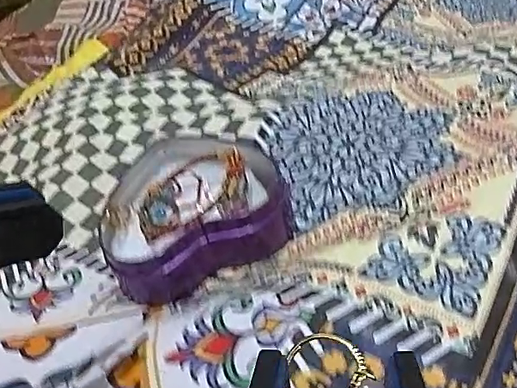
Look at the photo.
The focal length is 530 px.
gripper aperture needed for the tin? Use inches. About 3.9 inches
